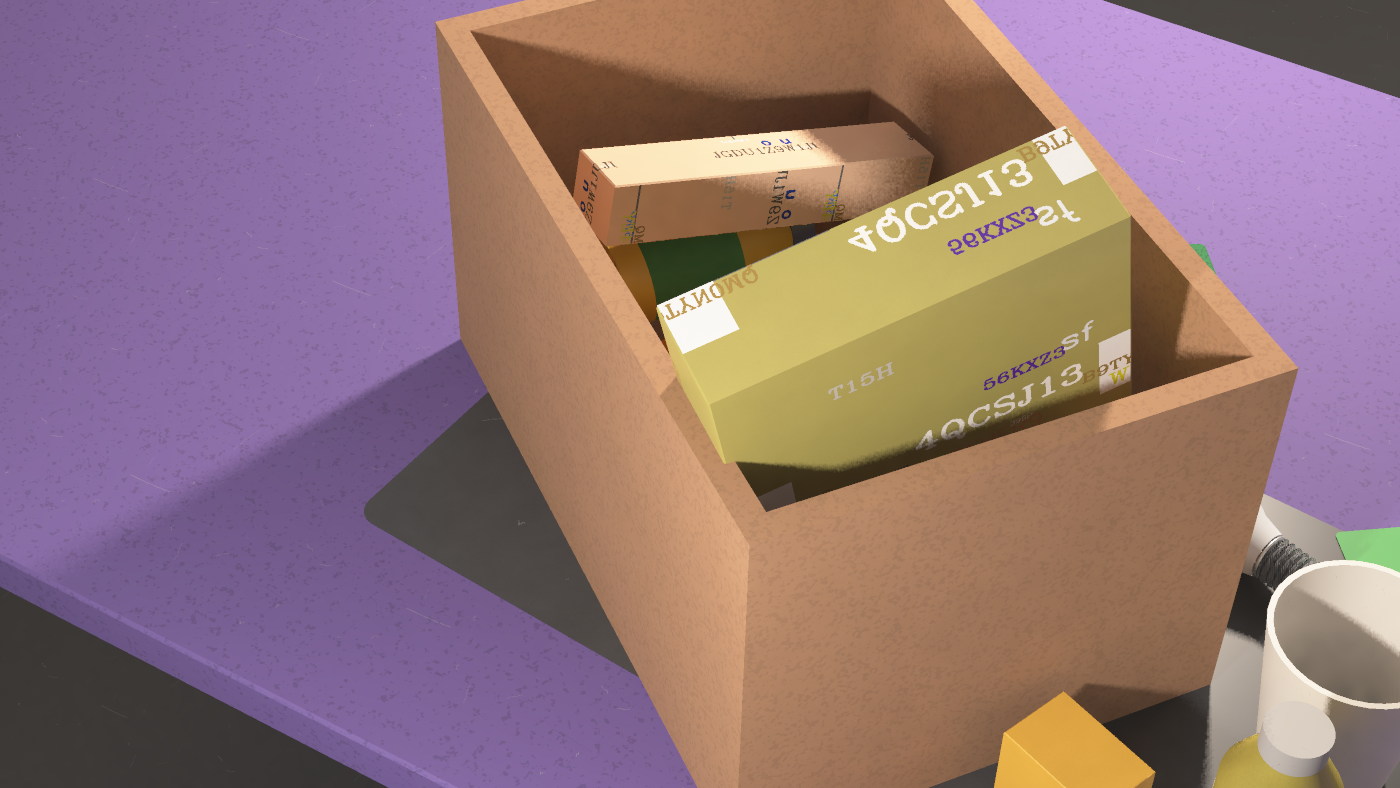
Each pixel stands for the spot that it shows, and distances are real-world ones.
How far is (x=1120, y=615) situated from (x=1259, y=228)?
41.1 cm

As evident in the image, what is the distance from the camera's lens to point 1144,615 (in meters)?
1.076

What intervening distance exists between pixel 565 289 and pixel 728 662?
0.197 metres

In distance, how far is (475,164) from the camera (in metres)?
1.163

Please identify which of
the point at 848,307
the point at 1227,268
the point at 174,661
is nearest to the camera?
the point at 848,307

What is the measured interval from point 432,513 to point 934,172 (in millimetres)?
327

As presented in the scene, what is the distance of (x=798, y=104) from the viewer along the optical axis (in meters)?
1.282

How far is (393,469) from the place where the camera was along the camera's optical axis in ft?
4.074

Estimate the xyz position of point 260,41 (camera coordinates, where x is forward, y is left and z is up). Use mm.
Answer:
(1511, 288, 231)

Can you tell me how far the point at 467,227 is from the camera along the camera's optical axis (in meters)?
1.219

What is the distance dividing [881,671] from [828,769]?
6.5cm

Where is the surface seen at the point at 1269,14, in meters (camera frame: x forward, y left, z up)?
(2.601, -0.643, 0.429)

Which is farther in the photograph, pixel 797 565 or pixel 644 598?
pixel 644 598

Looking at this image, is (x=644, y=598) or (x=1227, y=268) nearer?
(x=644, y=598)

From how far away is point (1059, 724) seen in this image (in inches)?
41.77

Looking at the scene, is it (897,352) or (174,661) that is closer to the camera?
(897,352)

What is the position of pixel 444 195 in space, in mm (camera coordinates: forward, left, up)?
(1404, 156, 121)

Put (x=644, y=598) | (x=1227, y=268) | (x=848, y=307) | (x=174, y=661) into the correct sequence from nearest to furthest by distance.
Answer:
(x=848, y=307) → (x=644, y=598) → (x=174, y=661) → (x=1227, y=268)

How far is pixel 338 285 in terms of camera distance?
1.345 m

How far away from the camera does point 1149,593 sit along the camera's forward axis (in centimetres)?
106.5

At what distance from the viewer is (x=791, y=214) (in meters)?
1.196

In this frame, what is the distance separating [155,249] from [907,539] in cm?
59.6

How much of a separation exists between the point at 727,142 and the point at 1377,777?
44.8 cm
